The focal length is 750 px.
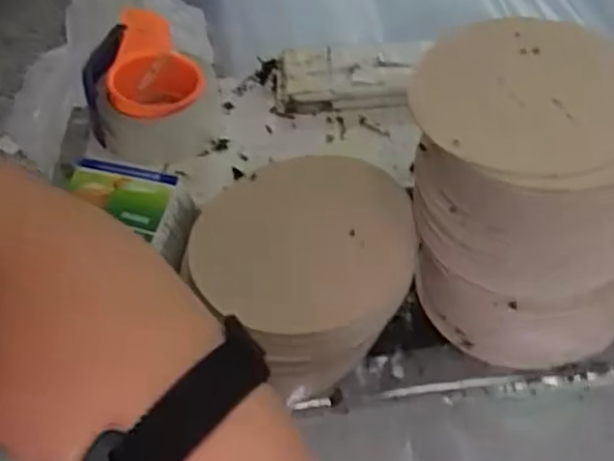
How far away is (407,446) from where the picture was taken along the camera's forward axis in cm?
49.7

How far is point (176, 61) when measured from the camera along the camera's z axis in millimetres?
665

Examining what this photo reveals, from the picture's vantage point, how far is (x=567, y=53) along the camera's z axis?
0.482 metres

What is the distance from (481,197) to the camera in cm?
42.9

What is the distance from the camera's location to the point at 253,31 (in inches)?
48.40

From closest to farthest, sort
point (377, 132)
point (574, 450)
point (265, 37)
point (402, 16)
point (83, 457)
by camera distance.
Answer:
point (83, 457)
point (574, 450)
point (377, 132)
point (402, 16)
point (265, 37)

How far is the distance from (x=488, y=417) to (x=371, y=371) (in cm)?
8.5

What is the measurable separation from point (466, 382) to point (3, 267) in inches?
13.17

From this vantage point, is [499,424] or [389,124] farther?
[389,124]

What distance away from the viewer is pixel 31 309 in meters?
0.259

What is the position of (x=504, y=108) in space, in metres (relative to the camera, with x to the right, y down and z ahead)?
(0.123, -0.076, 0.454)

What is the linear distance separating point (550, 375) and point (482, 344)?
0.170 feet

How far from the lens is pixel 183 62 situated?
0.665 metres

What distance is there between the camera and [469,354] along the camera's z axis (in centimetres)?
52.0

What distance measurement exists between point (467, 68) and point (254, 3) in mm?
784

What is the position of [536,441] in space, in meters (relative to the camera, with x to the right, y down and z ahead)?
(0.150, 0.139, 0.482)

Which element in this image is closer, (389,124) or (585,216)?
(585,216)

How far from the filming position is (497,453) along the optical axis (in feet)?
1.592

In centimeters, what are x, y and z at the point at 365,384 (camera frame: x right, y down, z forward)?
(4.0, 10.4, 51.0)

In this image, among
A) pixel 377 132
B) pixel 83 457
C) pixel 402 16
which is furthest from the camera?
pixel 402 16

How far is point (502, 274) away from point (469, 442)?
118mm

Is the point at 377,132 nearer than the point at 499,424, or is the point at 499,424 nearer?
the point at 499,424

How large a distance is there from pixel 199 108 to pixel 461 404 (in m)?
0.357
